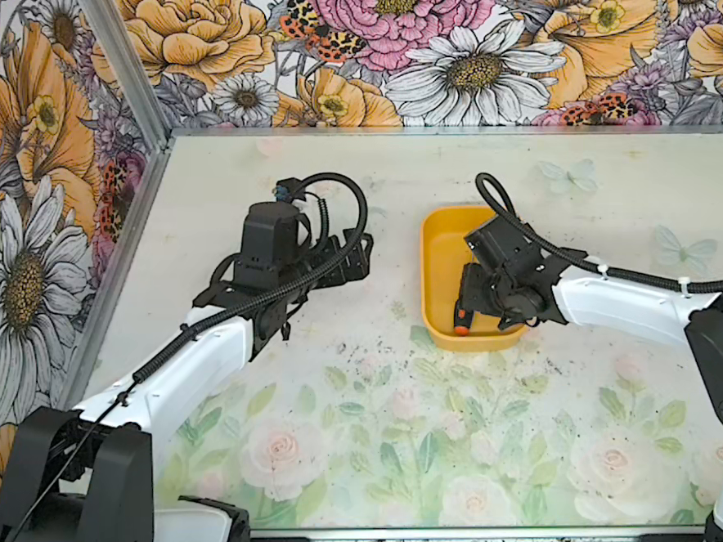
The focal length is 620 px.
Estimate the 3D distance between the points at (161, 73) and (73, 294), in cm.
43.2
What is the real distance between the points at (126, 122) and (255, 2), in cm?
34.8
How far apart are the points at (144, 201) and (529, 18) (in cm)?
79.9
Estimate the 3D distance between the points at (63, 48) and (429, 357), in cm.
73.7
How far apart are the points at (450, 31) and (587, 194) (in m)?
0.39
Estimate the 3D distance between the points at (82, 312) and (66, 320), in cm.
4.5
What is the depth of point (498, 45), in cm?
113.0
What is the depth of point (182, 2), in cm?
105.5
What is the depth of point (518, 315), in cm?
86.8
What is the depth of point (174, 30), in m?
1.10
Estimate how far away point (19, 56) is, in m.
0.86
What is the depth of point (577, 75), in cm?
118.0
